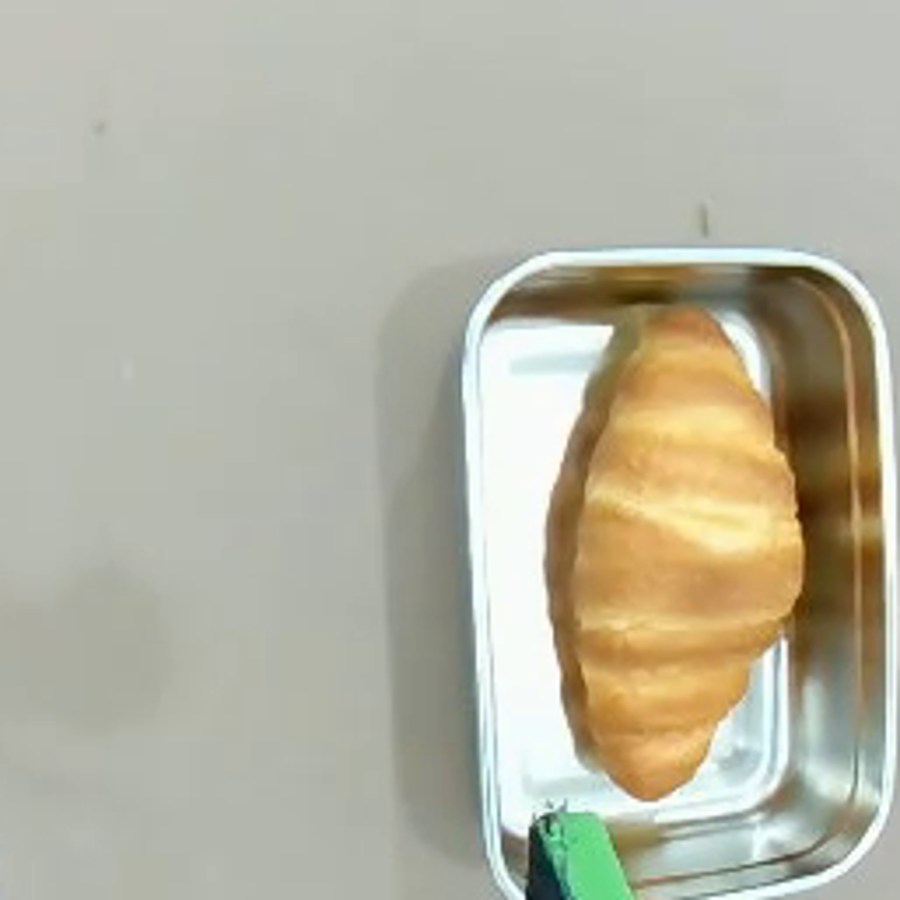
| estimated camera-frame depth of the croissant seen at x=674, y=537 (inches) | 13.6 |
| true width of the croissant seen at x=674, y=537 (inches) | 3.0 |
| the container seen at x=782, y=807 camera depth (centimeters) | 39.0 |
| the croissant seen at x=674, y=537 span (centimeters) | 14.7 |
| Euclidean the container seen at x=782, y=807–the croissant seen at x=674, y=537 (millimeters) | 111 |
